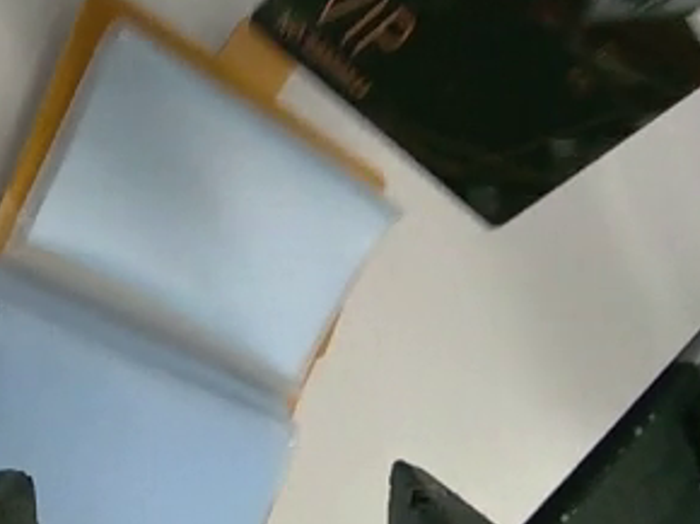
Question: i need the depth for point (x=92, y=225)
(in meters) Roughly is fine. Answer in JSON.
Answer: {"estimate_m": 0.22}

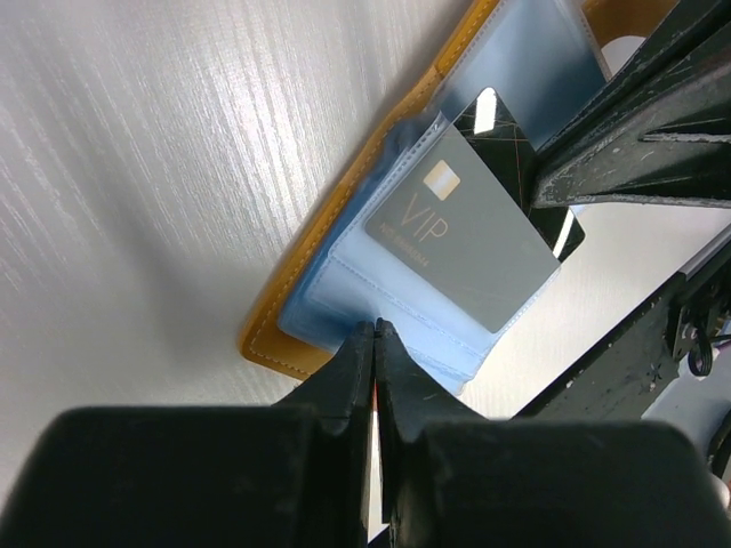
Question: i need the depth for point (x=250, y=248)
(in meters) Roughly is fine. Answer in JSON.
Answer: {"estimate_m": 0.12}

